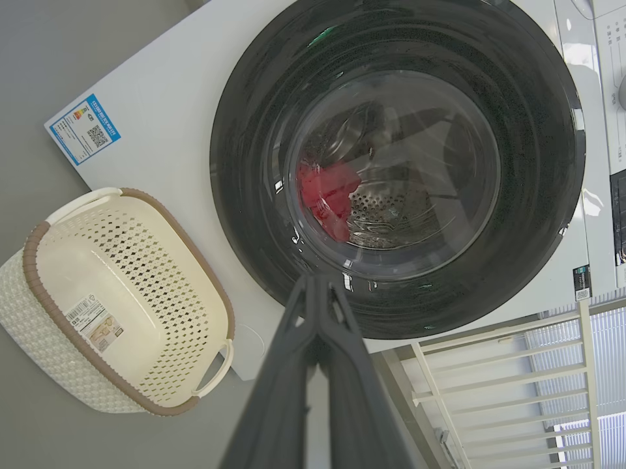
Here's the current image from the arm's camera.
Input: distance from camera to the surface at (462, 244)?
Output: 17.7 inches
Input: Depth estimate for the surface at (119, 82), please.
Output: 16.1 inches
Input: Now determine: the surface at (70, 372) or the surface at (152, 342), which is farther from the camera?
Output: the surface at (152, 342)
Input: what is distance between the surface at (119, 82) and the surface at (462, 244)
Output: 20.3 inches
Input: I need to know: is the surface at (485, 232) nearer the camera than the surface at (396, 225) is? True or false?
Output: true
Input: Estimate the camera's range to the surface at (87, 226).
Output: 18.2 inches
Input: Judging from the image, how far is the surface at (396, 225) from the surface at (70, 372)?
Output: 17.9 inches
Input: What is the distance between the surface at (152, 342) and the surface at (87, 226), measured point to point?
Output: 8.3 inches
